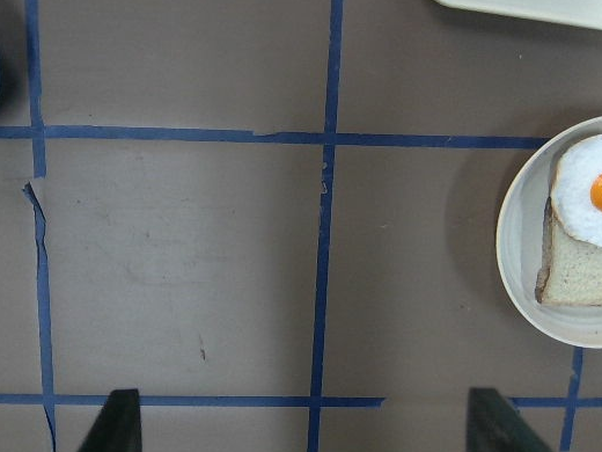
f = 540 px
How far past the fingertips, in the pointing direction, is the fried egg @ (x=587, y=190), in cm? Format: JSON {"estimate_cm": 28.3}
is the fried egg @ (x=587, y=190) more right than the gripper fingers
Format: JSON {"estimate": true}
